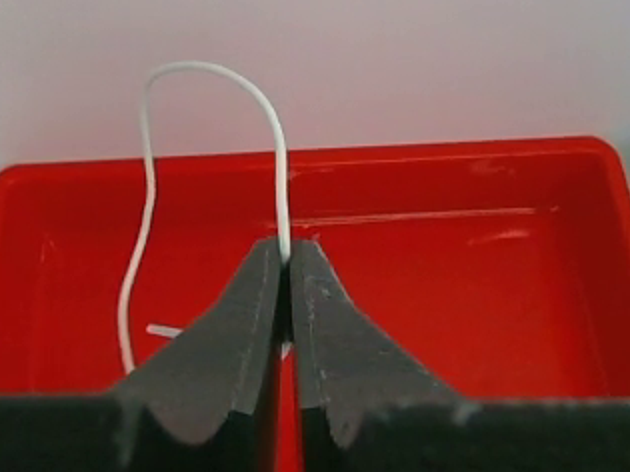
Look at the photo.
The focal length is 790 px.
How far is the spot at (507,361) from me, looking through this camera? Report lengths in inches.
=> 22.1in.
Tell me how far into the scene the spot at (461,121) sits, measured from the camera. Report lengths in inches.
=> 21.0in.
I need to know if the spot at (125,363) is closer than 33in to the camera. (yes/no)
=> Yes.
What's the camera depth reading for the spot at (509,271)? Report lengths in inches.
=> 23.2in.
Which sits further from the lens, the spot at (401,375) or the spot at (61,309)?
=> The spot at (61,309).
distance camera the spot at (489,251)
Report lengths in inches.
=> 23.4in.
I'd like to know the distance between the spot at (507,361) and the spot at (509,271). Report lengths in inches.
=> 2.7in.
